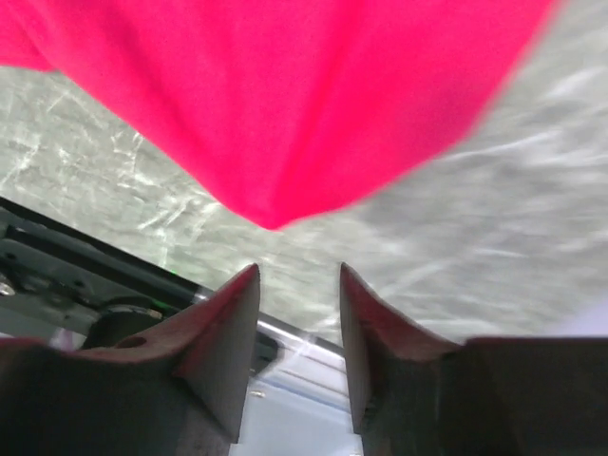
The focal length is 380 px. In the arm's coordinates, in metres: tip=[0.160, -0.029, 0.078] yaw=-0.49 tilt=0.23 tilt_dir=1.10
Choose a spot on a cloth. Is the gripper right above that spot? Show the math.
Cloth: at (294, 104)
Where the gripper would land: (302, 193)
Gap right in the image ~ -0.003 m
Gap up in the image ~ 0.046 m
Image right, in the arm's axes = (cos(yaw), sin(yaw)) = (cos(-0.49), sin(-0.49)) = (0.882, -0.471)
Image up, in the arm's axes = (-sin(yaw), cos(yaw)) = (0.471, 0.882)
Move = gap right * image right + gap up * image up = -0.003 * (0.882, -0.471) + 0.046 * (0.471, 0.882) = (0.019, 0.042) m
Target = tip + move = (0.160, -0.029) + (0.019, 0.042) = (0.179, 0.013) m
Length of the move = sqrt(0.019**2 + 0.042**2) = 0.046 m
Lined up (within 0.02 m)? 0.046 >= 0.02, so no
